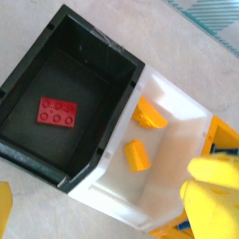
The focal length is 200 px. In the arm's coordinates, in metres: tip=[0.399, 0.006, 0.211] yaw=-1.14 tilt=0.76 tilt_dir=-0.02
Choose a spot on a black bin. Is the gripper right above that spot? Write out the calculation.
Black bin: pixel (15, 88)
Going straight down, the gripper lands at: (47, 173)
Offset right in the image ≈ -0.040 m
Offset up in the image ≈ 0.086 m
Image right, in the arm's axes = (cos(yaw), sin(yaw)) = (cos(-1.14), sin(-1.14)) = (0.418, -0.909)
Image up, in the arm's axes = (-sin(yaw), cos(yaw)) = (0.909, 0.418)
Move = offset right * image right + offset up * image up = -0.040 * (0.418, -0.909) + 0.086 * (0.909, 0.418) = (0.061, 0.072) m
Goal = tip + move = (0.399, 0.006) + (0.061, 0.072) = (0.460, 0.078) m
Distance to move = sqrt(0.061^2 + 0.072^2) = 0.094 m
Lined up (within 0.02 m)? 0.094 >= 0.02, so no
